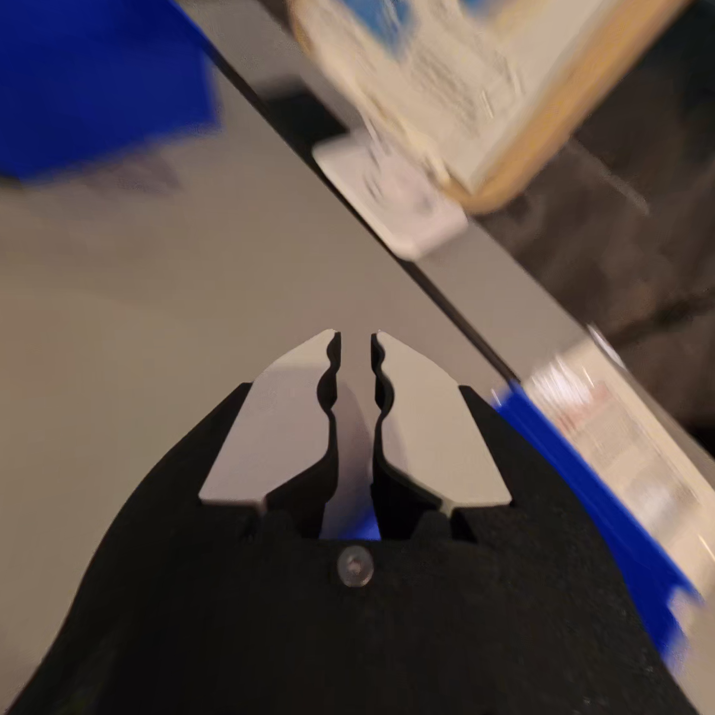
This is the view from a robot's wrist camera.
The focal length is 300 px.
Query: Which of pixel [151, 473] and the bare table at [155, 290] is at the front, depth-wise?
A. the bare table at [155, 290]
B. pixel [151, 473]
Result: B
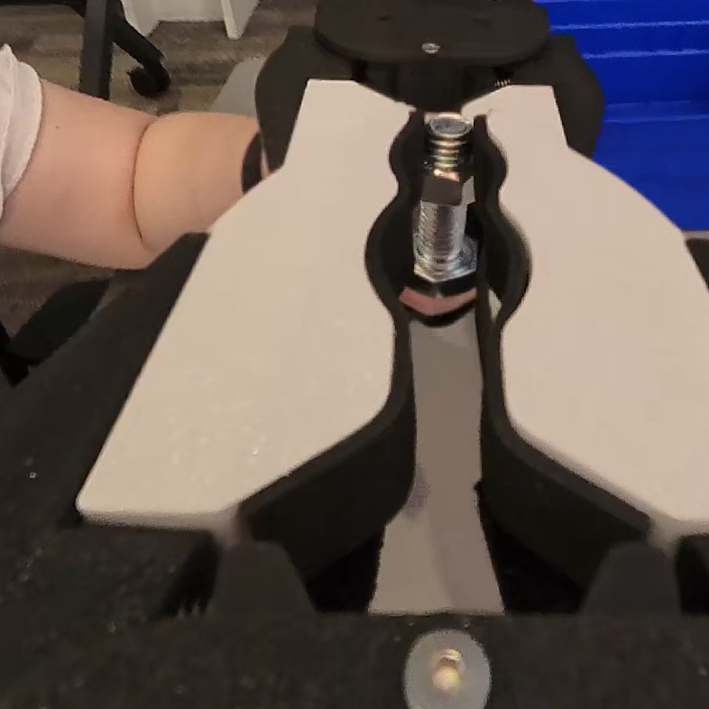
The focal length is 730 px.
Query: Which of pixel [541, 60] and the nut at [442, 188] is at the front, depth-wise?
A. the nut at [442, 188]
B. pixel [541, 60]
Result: A
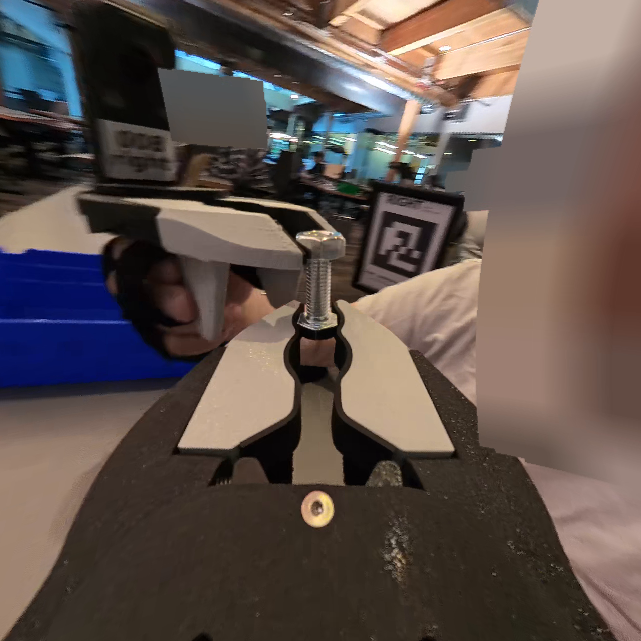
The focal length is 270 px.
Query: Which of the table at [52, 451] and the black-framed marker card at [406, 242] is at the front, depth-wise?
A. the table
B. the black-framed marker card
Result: A
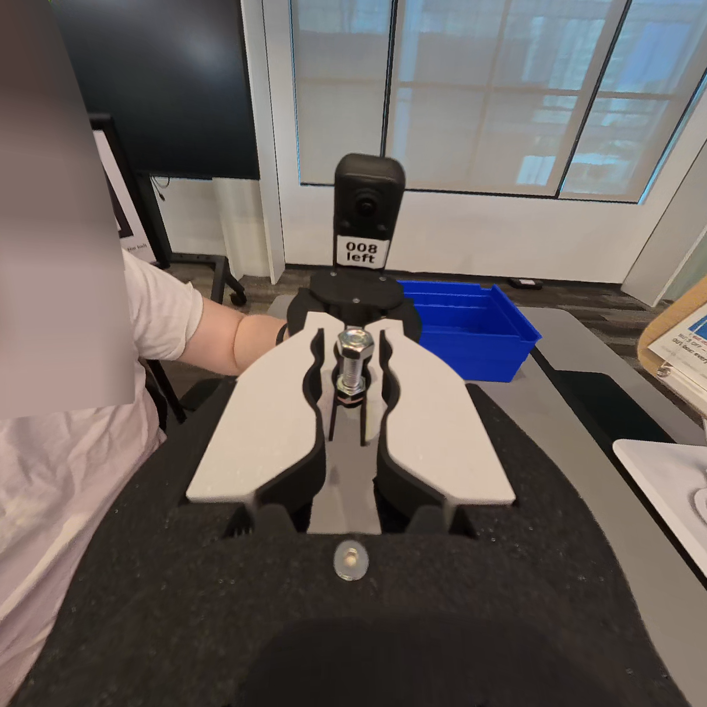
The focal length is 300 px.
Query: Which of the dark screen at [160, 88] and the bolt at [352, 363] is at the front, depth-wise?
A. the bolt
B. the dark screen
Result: A
